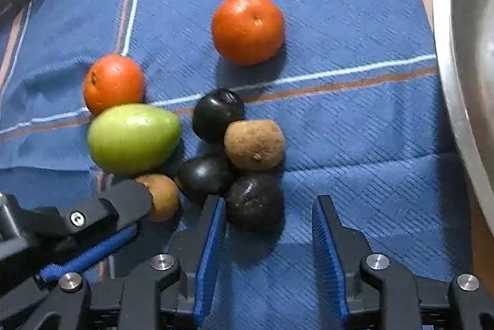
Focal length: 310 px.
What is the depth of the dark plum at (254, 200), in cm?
13.4
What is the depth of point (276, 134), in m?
0.13
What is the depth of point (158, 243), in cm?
15.1
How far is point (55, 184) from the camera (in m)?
0.19
